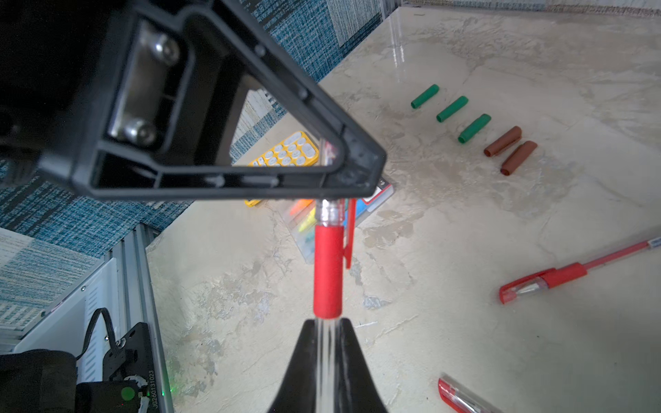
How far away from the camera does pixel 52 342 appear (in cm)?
40.8

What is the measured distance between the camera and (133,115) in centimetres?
6.5

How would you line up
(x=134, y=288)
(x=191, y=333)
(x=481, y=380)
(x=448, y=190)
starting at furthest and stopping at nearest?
(x=134, y=288) > (x=191, y=333) > (x=448, y=190) > (x=481, y=380)

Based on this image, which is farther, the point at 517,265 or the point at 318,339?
the point at 517,265

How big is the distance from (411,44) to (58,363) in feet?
2.091

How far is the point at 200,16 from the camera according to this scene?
0.067 meters

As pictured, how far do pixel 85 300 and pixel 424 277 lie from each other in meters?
0.581

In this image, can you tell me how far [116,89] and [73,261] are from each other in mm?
600

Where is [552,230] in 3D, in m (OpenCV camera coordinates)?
(0.211, 0.023, 0.216)

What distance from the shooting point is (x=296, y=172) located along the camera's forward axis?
0.260ft

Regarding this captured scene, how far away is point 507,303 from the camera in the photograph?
0.204 m

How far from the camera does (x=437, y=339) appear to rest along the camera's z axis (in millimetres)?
210

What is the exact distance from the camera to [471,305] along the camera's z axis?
0.697ft

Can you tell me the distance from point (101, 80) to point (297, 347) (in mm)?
93

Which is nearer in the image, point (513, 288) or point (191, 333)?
point (513, 288)

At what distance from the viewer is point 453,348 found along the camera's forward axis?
202mm

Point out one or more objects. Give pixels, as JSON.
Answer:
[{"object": "red pen", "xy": [327, 272]}]

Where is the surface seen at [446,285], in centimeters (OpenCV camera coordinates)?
(11.7, 7.4, 22.7)
